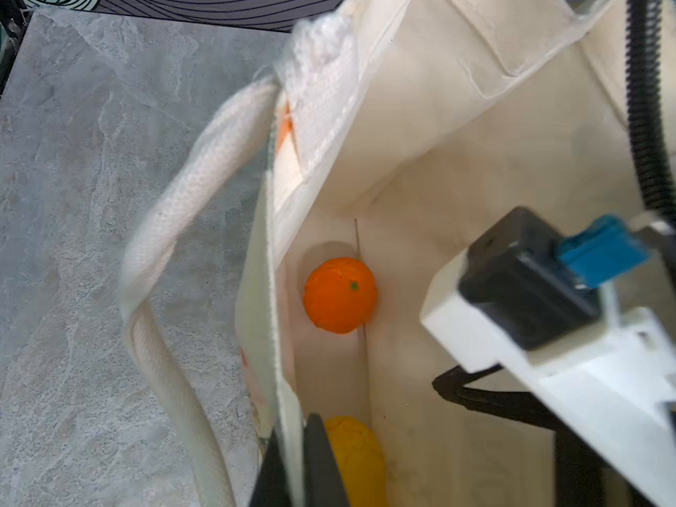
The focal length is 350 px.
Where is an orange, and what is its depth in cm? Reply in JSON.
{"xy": [341, 293], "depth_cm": 32.9}
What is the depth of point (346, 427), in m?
0.30
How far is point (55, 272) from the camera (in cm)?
34.7
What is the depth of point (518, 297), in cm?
9.9
